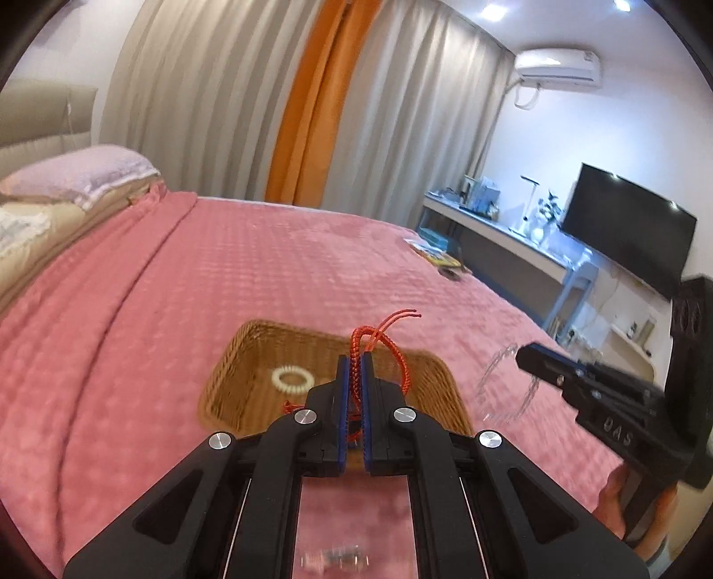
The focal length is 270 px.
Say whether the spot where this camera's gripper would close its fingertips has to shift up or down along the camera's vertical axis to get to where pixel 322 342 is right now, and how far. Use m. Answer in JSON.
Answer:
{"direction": "down", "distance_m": 0.030}

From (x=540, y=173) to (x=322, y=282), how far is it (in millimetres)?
2053

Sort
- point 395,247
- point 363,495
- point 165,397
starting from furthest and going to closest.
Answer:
point 395,247
point 165,397
point 363,495

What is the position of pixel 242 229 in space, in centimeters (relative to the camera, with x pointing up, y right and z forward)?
(21.4, -37.3, 82.9)

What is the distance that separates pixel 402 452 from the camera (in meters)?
0.065

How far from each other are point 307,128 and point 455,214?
1216 mm

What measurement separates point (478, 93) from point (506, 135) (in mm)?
478

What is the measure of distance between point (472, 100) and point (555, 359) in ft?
8.721

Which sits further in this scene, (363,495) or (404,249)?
(404,249)

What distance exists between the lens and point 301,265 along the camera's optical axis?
27.31 inches

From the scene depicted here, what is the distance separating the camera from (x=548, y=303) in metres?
1.413

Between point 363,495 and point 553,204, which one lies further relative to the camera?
point 553,204

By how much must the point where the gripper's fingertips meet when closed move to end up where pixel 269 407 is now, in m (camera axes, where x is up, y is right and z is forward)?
(-0.100, -0.103, 0.167)

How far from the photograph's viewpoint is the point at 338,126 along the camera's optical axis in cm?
172.4

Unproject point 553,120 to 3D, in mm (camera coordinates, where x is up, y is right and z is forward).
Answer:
(1410, 1594, 1440)

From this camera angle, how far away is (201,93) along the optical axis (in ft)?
4.005

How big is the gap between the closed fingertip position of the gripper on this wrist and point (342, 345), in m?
0.244

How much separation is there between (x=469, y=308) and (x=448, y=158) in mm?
1906

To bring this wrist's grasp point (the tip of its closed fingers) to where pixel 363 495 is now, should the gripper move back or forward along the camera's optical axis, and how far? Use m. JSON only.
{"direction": "forward", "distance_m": 0.100}

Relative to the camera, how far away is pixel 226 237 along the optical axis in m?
0.740

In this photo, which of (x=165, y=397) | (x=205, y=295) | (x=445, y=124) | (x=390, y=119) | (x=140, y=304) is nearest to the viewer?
(x=165, y=397)

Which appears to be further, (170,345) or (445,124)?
(445,124)

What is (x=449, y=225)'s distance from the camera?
7.887 ft

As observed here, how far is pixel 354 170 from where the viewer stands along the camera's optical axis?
189.4cm

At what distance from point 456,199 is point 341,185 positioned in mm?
986

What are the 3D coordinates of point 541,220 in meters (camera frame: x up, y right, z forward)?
(0.551, 1.377, 1.645)

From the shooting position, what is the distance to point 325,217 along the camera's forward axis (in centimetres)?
123.4
